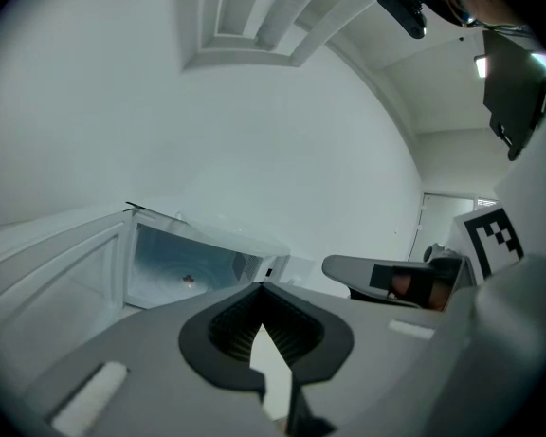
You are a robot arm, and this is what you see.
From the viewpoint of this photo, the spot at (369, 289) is 10.5 cm away.
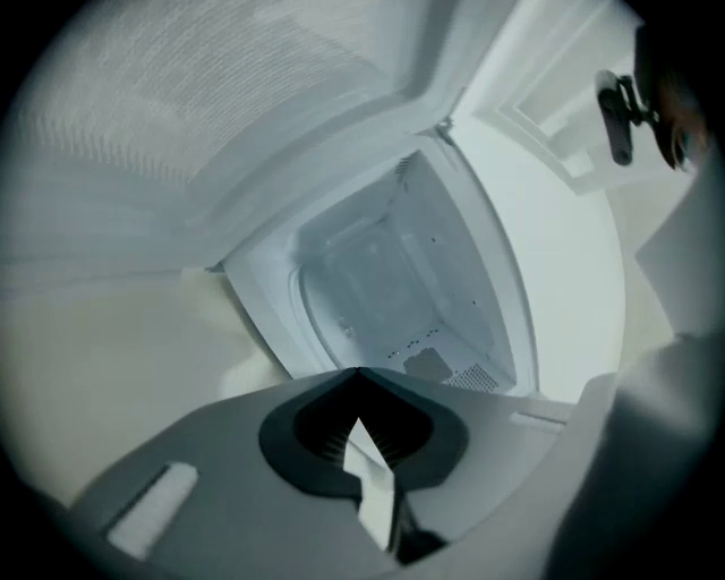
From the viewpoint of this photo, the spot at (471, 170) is 9.3 cm away.
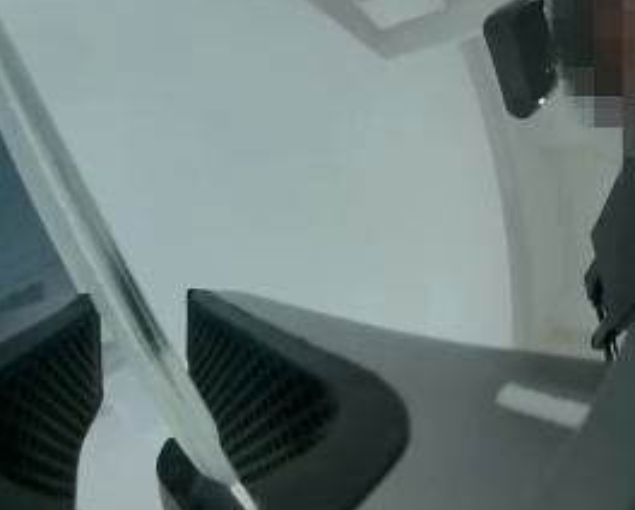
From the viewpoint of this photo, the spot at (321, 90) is 94.6 cm away.
